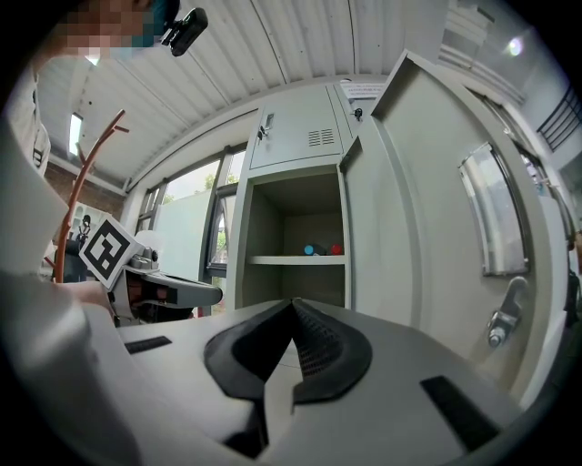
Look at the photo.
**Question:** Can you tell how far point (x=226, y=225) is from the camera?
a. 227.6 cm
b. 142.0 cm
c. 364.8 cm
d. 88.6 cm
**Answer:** b

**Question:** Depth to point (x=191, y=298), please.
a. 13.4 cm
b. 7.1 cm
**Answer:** a

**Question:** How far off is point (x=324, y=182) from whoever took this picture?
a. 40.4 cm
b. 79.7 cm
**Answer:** a

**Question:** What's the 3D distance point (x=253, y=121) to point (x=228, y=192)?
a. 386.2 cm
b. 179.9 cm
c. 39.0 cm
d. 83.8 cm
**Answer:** d

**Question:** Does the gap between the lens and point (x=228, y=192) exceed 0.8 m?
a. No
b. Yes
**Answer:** b

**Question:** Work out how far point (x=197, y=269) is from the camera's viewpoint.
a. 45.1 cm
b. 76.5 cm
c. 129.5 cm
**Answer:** c

